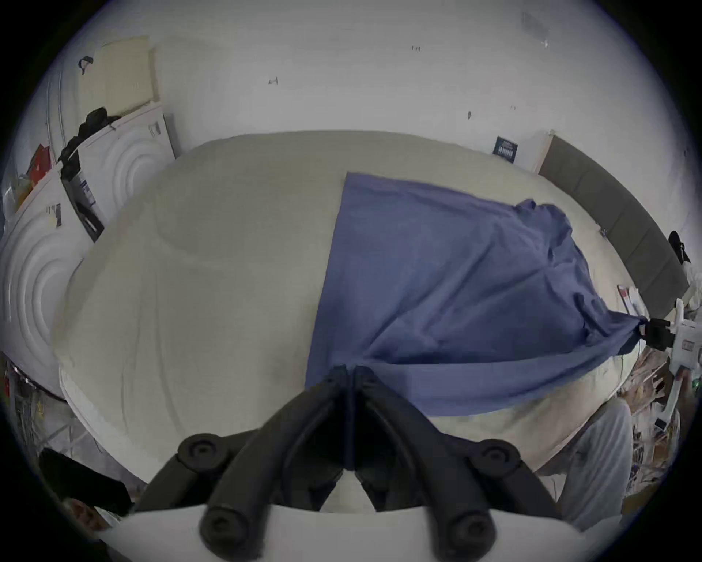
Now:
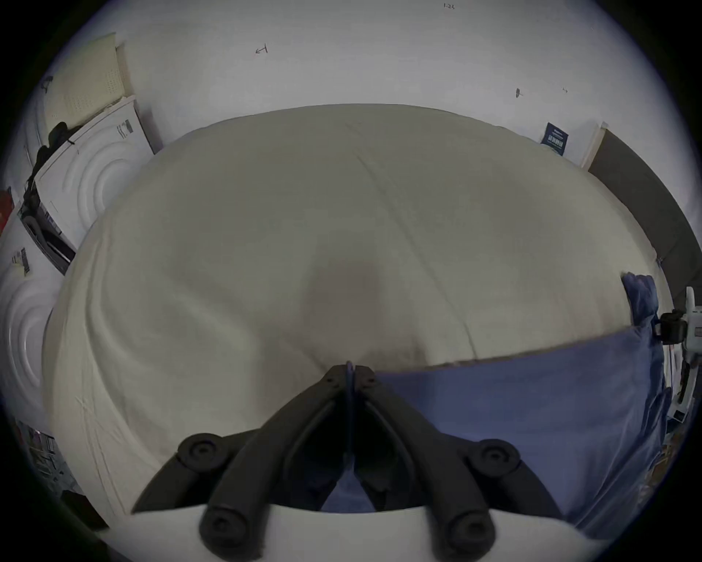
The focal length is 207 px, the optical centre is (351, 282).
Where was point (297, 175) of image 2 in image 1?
[311, 172]
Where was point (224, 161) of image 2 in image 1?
[259, 164]
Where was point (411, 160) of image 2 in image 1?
[372, 167]
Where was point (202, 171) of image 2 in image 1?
[244, 168]
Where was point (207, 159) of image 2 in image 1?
[243, 162]
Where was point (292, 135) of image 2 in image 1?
[301, 152]
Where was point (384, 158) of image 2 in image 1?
[357, 166]
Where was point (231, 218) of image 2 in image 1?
[279, 188]
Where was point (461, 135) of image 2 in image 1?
[411, 152]
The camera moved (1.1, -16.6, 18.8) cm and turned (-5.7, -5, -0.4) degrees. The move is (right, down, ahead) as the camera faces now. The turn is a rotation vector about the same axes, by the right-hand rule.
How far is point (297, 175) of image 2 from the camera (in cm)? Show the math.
Same point in image 1: (311, 172)
Lens distortion: too large to triangulate
Depth ~ 22.5 cm
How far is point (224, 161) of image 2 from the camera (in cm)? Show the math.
Same point in image 1: (259, 164)
Lens distortion: too large to triangulate
Depth ~ 28.2 cm
